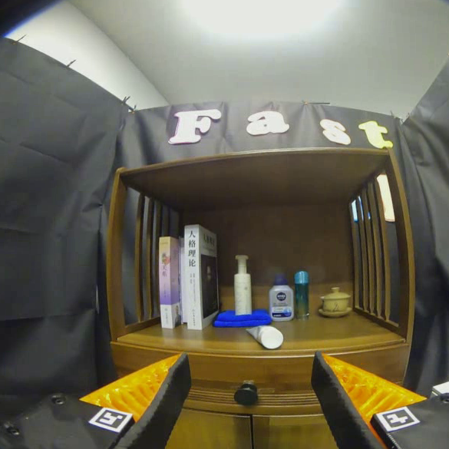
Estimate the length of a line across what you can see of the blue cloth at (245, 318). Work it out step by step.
True span ~ 13.0 cm
Edges: (215, 319), (271, 318)
Span in pixels = sqrt((271 - 215)**2 + (319 - 318)**2) = 56 px
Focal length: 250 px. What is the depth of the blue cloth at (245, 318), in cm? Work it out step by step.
Depth = focal length * true span / span in pixels = 250 * 13.0 / 56 = 58.0 cm
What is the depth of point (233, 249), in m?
0.763
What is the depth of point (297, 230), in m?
0.757
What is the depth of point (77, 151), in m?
0.844
